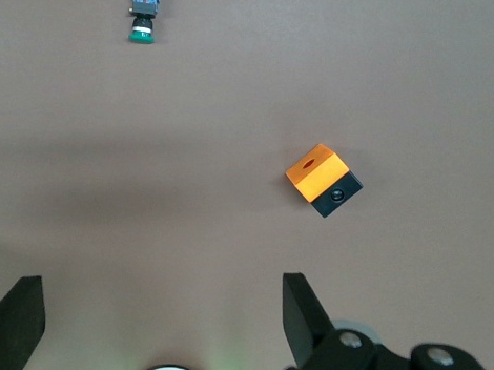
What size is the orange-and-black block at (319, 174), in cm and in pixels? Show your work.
Physical size ≈ 8.7 cm
Opposite edges: (304, 157), (343, 202)
Apparent size = sqrt((343 - 304)^2 + (202 - 157)^2) = 60 px
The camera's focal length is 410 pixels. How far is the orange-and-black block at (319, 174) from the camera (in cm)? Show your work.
Depth = focal length * physical size / apparent size = 410 * 8.7 / 60 = 59.4 cm
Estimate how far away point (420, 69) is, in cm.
60.6
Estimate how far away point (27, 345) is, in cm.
13.3
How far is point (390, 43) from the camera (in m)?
0.602
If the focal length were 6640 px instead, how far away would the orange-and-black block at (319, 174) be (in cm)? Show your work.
Depth = focal length * physical size / apparent size = 6640 * 8.7 / 60 = 962.8 cm
